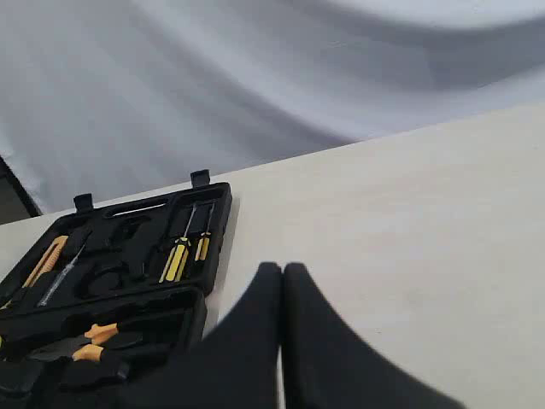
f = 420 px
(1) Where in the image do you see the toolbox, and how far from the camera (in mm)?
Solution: <219, 229>, 520 millimetres
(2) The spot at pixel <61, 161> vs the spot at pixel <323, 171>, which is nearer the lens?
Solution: I'd say the spot at pixel <323, 171>.
